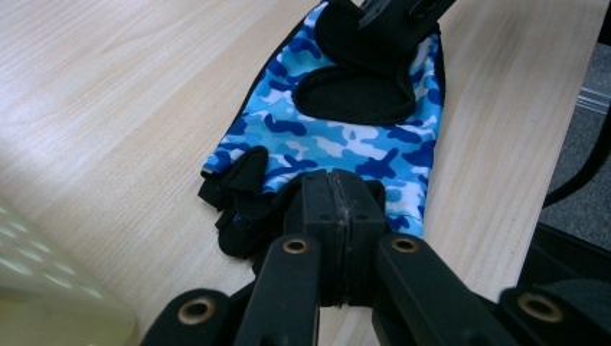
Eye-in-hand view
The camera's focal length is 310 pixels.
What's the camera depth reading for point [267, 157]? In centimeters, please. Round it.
Approx. 12cm.
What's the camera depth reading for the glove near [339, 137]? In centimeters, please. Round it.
Approx. 14cm.
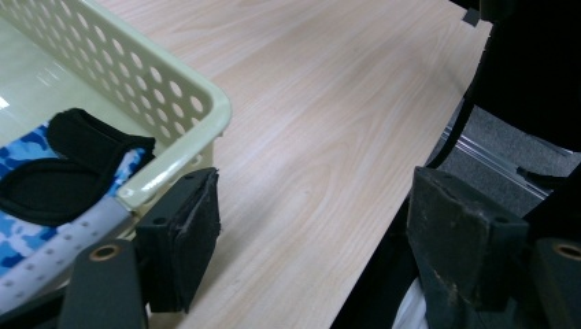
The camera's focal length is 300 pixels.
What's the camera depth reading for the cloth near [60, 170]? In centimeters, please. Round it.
Approx. 17cm.
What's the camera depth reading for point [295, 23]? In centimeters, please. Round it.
Approx. 33cm.
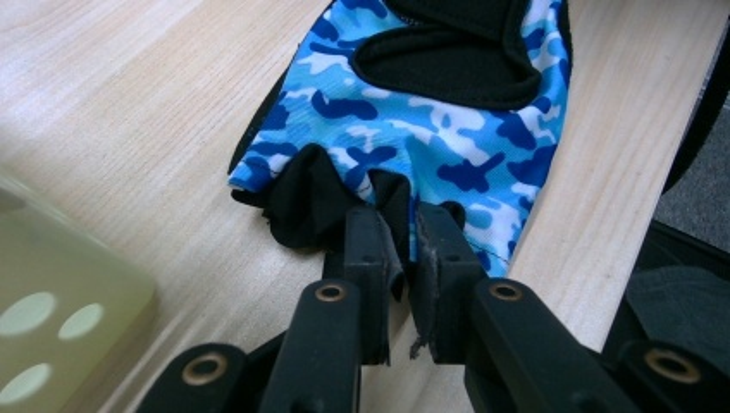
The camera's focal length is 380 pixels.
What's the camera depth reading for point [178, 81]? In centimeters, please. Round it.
Approx. 14cm.
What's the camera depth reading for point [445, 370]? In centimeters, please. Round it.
Approx. 10cm.
